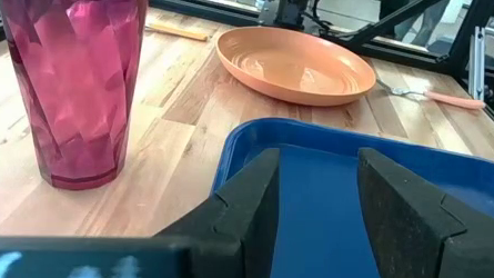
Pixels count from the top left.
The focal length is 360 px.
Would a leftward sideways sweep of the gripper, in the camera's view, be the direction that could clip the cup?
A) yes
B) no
A) yes
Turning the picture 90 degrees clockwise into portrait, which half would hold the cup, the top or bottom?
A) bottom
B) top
B) top
